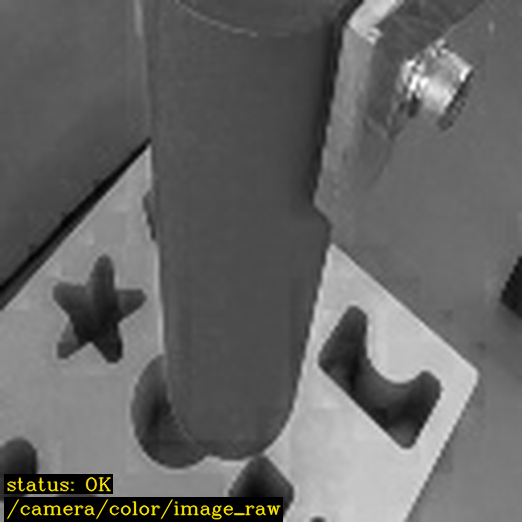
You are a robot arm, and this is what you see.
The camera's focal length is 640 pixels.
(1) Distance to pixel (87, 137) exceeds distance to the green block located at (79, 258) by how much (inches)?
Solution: Approx. 2.5 inches.
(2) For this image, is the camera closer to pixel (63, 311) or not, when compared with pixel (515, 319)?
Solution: Yep.
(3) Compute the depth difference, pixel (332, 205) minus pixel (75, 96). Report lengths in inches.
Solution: Approx. -11.8 inches.
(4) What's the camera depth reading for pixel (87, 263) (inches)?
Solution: Approx. 15.2 inches.
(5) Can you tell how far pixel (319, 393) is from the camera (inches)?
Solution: Approx. 14.1 inches.
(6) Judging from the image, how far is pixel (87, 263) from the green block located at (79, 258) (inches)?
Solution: Approx. 0.2 inches.
